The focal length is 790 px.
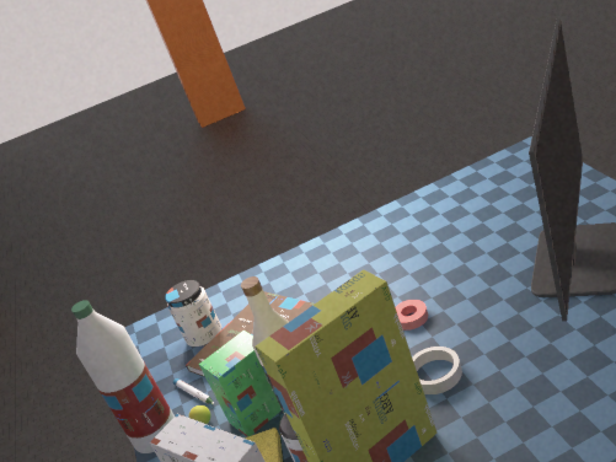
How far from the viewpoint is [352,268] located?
1.75 meters

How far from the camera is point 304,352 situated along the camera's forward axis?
3.517 ft

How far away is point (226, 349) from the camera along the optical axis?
139.6cm

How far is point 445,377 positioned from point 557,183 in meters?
0.38

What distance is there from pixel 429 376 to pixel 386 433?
210 mm

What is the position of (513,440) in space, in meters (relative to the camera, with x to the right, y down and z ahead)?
(0.317, 0.324, 1.212)

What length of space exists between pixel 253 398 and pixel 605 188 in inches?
34.87

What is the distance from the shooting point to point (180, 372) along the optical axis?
5.358 feet

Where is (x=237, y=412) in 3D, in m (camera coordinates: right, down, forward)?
(-0.120, 0.312, 1.380)

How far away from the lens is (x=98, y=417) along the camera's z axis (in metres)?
2.68

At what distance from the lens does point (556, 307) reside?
1.43m

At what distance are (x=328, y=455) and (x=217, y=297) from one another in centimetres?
73.2

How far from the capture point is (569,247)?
1.38 metres

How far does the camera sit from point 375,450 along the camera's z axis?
120.4 cm

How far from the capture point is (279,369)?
3.467 ft

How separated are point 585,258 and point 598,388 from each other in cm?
33.5

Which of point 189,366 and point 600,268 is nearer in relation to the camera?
point 600,268

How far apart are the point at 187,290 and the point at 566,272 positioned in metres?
0.76

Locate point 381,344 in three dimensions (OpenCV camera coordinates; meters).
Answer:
(0.107, 0.165, 1.149)
